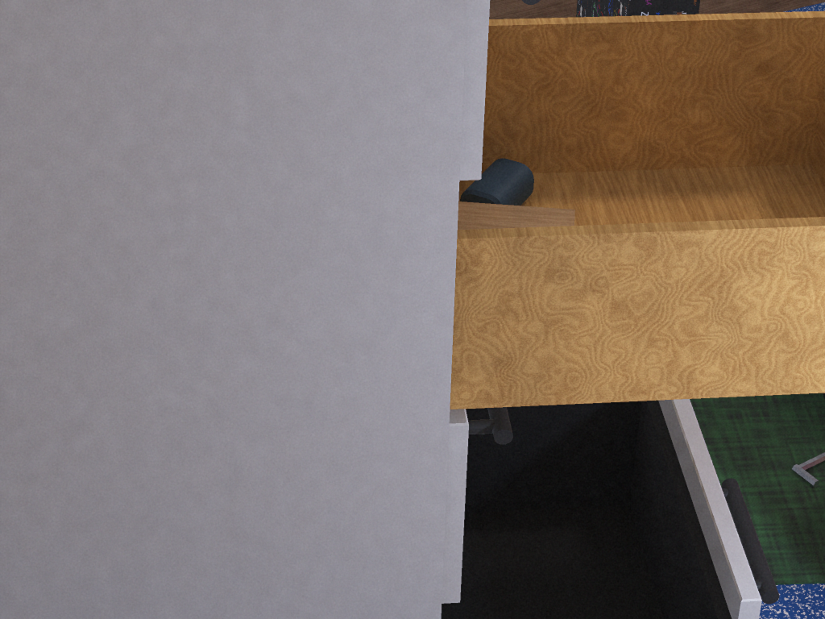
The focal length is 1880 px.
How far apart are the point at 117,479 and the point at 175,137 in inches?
7.86

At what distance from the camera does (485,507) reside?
1.293m

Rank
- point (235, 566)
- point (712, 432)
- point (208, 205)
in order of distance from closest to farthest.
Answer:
point (208, 205), point (235, 566), point (712, 432)

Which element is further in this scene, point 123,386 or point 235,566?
point 235,566

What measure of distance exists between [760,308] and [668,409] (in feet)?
0.922

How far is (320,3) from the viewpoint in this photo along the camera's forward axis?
0.807 m

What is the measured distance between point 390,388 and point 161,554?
0.155 meters

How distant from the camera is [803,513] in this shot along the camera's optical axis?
1316mm

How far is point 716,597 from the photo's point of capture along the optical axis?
3.568ft

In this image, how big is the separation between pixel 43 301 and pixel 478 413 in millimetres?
431

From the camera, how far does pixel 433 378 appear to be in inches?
36.56

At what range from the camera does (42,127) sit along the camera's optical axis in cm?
82.7

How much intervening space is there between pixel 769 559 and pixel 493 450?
202 mm

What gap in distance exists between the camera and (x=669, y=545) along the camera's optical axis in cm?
118.9

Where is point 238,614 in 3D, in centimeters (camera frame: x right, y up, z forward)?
(-9.3, -16.3, 100.7)

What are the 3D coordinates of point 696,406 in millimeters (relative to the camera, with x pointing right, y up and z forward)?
(213, -73, 1413)

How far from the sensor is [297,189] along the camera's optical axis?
85.9 centimetres

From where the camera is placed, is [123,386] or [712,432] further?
[712,432]

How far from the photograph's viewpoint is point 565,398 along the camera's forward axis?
0.959 m

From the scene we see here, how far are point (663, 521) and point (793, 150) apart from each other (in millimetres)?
248

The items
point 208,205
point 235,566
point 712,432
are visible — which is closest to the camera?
point 208,205

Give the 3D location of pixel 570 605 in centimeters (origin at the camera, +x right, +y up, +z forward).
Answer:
(10.2, -19.2, 122.2)

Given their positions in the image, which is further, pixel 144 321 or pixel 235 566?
pixel 235 566
